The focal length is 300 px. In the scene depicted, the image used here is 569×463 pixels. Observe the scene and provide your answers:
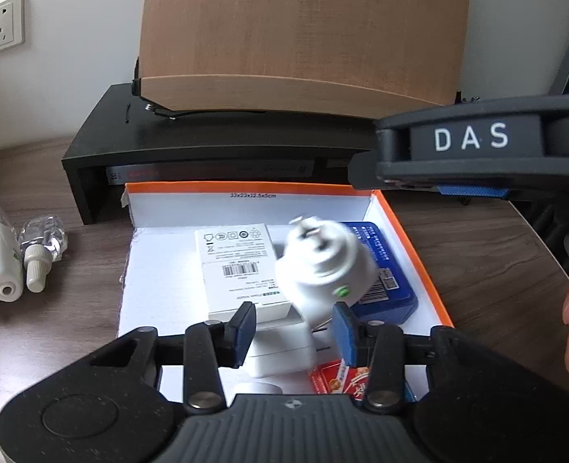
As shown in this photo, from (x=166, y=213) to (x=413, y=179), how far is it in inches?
8.95

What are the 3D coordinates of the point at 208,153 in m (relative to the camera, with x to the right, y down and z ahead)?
(-0.065, -0.066, 0.247)

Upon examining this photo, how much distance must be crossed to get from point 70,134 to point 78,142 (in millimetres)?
225

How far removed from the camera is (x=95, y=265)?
227mm

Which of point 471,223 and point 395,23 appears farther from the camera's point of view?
point 471,223

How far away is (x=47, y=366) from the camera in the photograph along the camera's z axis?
0.155 metres

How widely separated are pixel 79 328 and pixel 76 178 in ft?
0.420

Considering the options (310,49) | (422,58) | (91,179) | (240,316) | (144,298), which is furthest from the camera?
(422,58)

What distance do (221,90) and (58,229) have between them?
0.652ft

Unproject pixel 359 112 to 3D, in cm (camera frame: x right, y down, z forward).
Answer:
(8.2, -13.2, 31.2)

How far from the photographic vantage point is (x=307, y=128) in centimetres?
28.9

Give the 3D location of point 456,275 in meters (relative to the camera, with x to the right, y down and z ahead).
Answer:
(0.183, 0.046, 0.286)

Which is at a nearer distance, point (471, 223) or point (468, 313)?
point (468, 313)

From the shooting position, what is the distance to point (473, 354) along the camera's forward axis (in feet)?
0.241

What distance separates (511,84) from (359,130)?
20.88 inches

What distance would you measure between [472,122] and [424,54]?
13.28 inches

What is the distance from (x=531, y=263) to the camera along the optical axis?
1.068 feet

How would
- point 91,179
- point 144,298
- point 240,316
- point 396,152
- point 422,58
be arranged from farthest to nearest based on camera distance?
point 422,58
point 91,179
point 144,298
point 240,316
point 396,152

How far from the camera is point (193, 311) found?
0.702 feet

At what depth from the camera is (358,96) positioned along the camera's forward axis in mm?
302

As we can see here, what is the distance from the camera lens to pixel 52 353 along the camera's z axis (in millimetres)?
164

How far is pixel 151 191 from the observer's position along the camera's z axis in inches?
9.43

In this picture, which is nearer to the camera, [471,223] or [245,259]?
[245,259]
